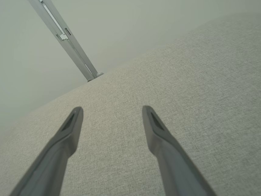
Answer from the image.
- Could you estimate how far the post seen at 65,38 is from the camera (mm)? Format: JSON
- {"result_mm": 652}
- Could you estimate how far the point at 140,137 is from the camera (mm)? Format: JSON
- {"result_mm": 219}
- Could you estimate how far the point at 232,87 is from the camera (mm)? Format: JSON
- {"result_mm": 225}
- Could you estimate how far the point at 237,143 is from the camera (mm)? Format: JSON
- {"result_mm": 172}
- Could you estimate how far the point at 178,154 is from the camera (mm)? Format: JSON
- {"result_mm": 72}
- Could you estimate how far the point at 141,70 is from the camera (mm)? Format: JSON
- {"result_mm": 354}
